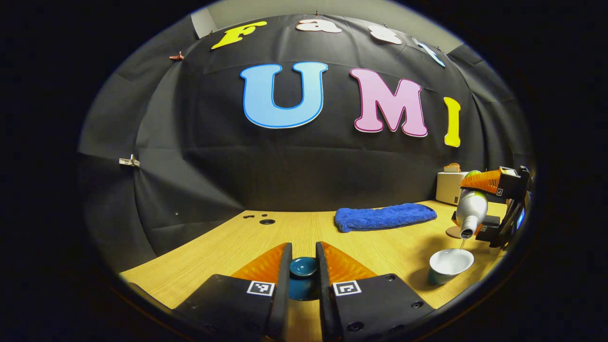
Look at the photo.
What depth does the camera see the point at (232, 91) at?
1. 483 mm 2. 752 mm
1. 483 mm
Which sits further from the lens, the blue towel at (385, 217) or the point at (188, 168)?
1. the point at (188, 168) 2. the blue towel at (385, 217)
1. the point at (188, 168)
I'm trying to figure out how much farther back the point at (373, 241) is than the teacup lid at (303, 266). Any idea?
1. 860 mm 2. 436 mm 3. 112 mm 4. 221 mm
4. 221 mm
